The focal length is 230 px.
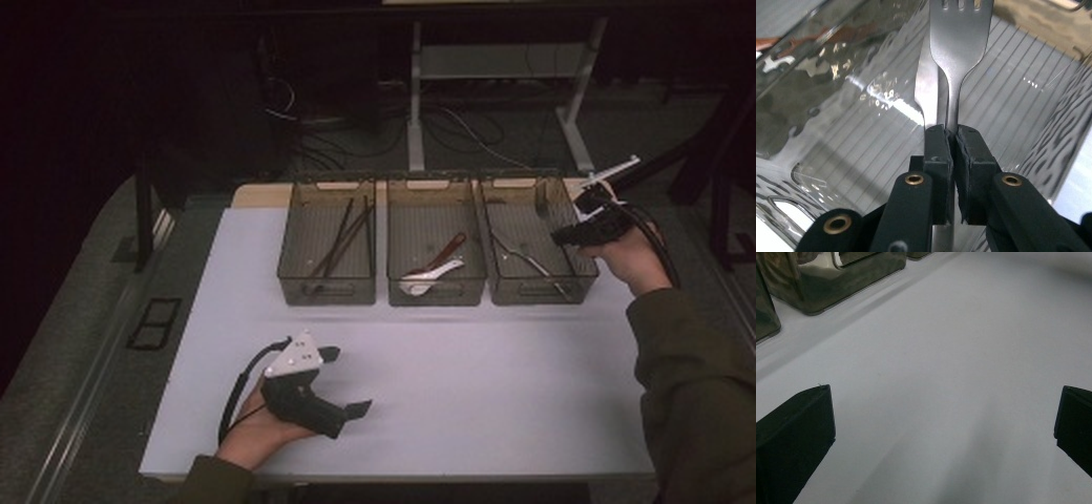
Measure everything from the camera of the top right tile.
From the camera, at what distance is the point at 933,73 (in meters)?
0.208

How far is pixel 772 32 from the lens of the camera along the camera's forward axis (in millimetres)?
232

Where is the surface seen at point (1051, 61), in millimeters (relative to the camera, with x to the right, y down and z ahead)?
(123, -62, 218)

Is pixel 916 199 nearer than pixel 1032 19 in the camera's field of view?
Yes

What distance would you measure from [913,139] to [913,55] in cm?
8.3

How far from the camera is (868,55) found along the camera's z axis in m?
0.197

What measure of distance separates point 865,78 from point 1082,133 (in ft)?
0.554

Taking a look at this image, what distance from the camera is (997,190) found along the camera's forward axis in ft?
0.216

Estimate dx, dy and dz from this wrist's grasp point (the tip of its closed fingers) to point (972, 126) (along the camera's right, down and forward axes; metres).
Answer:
(0.032, -0.006, 0.084)

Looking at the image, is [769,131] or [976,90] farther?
[976,90]

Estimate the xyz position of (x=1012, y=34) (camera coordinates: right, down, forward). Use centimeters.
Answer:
(9.0, -9.3, 22.9)

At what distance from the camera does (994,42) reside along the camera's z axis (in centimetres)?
22.5

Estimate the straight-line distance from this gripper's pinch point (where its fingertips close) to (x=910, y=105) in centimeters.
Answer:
9.4

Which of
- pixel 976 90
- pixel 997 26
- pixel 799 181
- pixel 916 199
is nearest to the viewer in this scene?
pixel 916 199

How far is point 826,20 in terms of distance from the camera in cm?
15.0

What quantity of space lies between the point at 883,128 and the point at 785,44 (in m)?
0.091

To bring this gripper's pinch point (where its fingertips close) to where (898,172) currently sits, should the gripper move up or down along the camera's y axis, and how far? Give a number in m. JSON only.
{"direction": "down", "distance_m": 0.031}

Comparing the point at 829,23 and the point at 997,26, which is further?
the point at 997,26

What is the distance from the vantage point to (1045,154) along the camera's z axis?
0.490 feet

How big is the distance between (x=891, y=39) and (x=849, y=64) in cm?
4.7

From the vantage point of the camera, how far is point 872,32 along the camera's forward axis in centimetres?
18.2

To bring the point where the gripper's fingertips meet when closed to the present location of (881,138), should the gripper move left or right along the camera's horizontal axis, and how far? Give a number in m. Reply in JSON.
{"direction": "left", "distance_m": 0.046}

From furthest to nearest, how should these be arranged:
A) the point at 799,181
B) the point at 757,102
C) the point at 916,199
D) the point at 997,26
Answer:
the point at 997,26 > the point at 799,181 > the point at 757,102 > the point at 916,199

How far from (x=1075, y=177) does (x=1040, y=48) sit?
125 mm

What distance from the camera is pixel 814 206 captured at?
162mm

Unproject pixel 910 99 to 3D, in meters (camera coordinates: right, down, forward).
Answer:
(-0.011, -0.024, 0.202)

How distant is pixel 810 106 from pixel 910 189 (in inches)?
5.75
